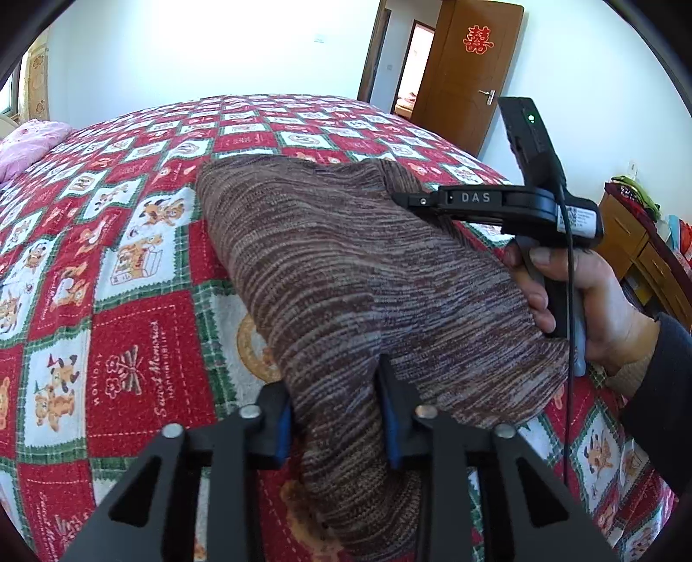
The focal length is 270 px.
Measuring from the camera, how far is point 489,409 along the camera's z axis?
0.374ft

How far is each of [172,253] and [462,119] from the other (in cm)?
258.3

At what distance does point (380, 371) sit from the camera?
10.2 centimetres

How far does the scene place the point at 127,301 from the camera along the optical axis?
0.441 ft

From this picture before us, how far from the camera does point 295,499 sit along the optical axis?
88mm

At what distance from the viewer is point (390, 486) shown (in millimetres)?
82

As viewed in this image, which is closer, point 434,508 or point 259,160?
point 434,508

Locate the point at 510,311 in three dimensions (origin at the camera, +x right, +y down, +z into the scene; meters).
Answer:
(0.115, 0.011, 0.150)

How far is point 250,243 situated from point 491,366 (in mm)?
147

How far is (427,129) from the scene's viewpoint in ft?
7.338

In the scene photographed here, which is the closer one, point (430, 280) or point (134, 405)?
point (134, 405)

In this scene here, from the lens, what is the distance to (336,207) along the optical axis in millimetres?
167

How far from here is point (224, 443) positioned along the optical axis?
0.201 feet

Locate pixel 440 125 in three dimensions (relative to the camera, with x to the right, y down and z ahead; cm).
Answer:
(101.0, -166.6, 206.6)

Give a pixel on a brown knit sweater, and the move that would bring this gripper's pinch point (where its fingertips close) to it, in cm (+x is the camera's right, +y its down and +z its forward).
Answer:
(337,268), offset (0.0, -4.6, -1.5)

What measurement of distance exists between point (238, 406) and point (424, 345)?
9.6 cm

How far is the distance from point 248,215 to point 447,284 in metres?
0.121

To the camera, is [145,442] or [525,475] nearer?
[525,475]
